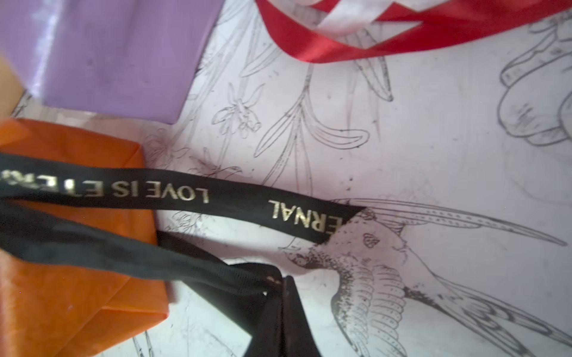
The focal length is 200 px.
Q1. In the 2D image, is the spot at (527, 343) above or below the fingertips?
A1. below

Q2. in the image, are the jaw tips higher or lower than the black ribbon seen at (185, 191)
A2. lower

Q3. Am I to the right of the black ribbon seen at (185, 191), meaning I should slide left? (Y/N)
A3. Y

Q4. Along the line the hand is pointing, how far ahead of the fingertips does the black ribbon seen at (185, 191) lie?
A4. 5.1 centimeters

